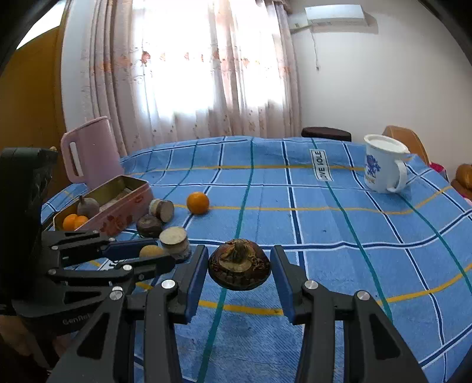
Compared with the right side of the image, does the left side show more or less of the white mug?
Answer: less
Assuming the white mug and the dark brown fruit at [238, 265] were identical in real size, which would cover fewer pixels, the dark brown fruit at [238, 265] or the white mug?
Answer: the white mug
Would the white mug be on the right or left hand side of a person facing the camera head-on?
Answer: left
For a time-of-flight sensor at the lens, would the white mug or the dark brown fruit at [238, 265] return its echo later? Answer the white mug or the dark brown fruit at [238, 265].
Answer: the white mug
